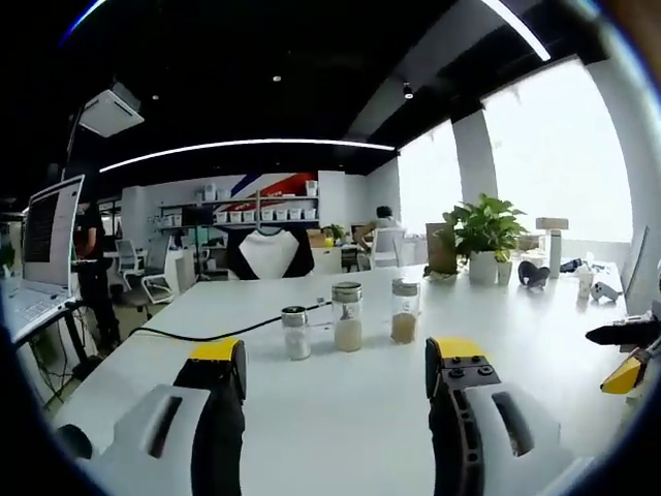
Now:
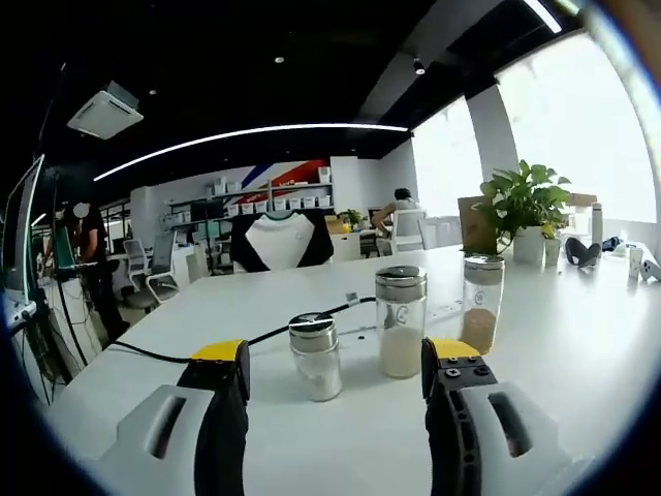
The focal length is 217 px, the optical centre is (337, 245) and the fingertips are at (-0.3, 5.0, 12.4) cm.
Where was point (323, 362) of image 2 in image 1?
[298, 337]
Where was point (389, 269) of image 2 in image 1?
[338, 283]
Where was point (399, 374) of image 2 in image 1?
[347, 349]
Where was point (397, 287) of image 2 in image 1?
[344, 295]
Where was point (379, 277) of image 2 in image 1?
[334, 288]
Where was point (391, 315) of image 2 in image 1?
[346, 313]
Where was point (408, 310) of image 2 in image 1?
[354, 309]
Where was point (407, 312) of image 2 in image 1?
[354, 310]
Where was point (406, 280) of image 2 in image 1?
[348, 290]
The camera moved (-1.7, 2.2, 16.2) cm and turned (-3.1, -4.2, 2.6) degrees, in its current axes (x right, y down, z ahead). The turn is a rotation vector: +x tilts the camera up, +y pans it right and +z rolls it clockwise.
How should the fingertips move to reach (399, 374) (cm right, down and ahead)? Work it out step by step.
Match in image 1: (347, 349)
Lens distortion: too large to triangulate
Estimated depth: about 20.2 cm
Right of the camera: about 6.8 cm
Down from the camera: about 14.2 cm
Offset = (right, down, depth) - fingertips = (6.8, 14.2, 20.2) - (-0.3, 5.0, 12.4) = (7.1, 9.2, 7.8) cm
Between the fingers? no
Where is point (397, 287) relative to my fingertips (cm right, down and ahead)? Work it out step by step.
Match in image 1: (344, 295)
Lens distortion: too large to triangulate
Estimated depth: about 19.4 cm
Right of the camera: about 5.5 cm
Down from the camera: about 3.9 cm
Offset = (right, down, depth) - fingertips = (5.5, 3.9, 19.4) - (-0.3, 5.0, 12.4) = (5.8, -1.1, 7.0) cm
Between the fingers? no
